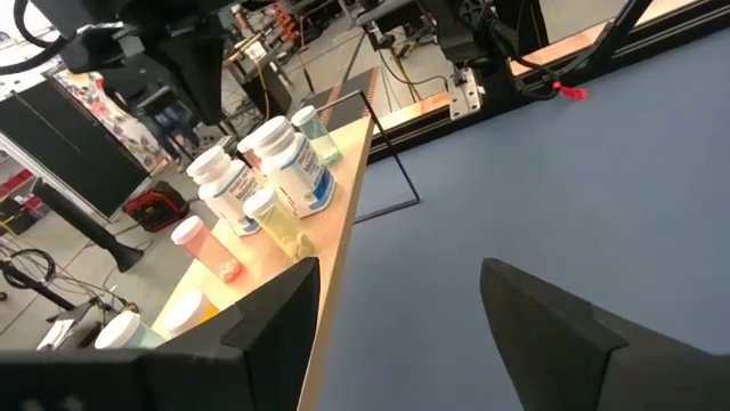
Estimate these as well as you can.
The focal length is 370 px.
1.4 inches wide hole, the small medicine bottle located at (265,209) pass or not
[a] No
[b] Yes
b
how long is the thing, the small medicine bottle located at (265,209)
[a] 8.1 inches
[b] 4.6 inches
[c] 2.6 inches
c
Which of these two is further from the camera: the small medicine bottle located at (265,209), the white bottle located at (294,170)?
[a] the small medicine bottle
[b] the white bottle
b
